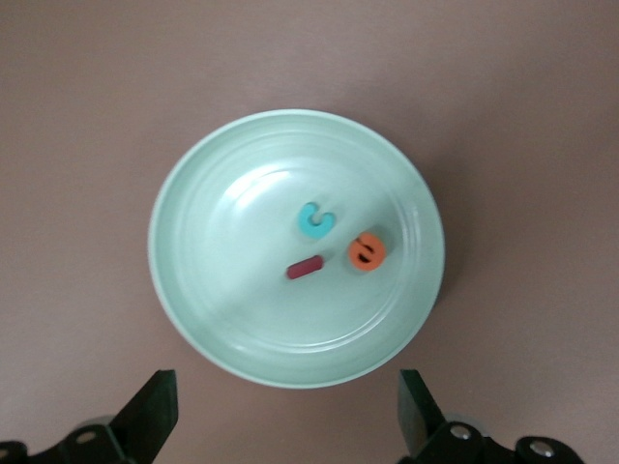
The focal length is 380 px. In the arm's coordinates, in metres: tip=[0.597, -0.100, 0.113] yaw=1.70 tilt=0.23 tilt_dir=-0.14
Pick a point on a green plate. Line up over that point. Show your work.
Green plate: at (274, 279)
Where the gripper would land: (307, 276)
Offset right in the picture ≈ -0.024 m
Offset up in the picture ≈ -0.003 m
Picture right, in the arm's axes = (cos(yaw), sin(yaw)) = (cos(1.70), sin(1.70)) = (-0.129, 0.992)
Picture up, in the arm's axes = (-sin(yaw), cos(yaw)) = (-0.992, -0.129)
Move = offset right × picture right + offset up × picture up = -0.024 × (-0.129, 0.992) + (-0.003) × (-0.992, -0.129) = (0.006, -0.023) m
New position = tip + move = (0.597, -0.100) + (0.006, -0.023) = (0.603, -0.123) m
Distance to move = √(0.006² + (-0.023)²) = 0.024 m
Lined up before moving (within 0.02 m)? 0.024 ≥ 0.02, so no
